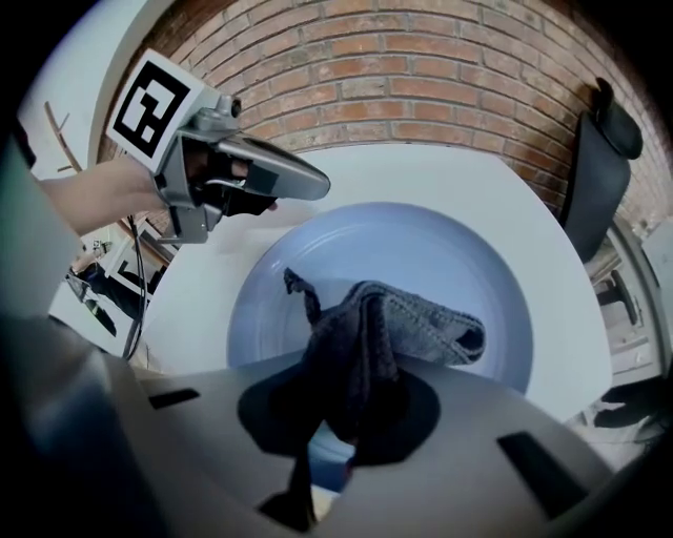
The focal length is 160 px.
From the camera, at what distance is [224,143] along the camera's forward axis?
0.251ft

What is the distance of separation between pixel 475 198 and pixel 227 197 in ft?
1.200

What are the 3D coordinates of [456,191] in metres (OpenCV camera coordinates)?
(0.206, -0.138, 0.233)

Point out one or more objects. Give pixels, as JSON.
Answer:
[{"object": "brick wall", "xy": [421, 75]}, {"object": "dark grey cloth", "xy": [368, 337]}, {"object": "dark chair", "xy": [599, 158]}]

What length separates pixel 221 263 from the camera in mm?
235

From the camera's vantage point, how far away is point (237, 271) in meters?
0.218

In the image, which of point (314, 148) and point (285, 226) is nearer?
point (285, 226)

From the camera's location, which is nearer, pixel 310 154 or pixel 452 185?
pixel 452 185

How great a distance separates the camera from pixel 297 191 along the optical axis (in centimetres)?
13.0

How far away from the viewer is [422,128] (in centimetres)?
31.9

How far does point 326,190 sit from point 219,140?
0.101 meters

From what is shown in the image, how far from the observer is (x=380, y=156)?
0.341 meters

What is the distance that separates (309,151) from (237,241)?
0.371m

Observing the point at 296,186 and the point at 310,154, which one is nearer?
the point at 296,186

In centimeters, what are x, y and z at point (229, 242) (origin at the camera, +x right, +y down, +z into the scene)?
(-21.2, -4.9, 26.2)

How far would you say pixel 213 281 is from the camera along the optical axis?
0.712 ft

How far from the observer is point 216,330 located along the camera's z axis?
176 millimetres

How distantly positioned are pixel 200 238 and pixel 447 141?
583mm
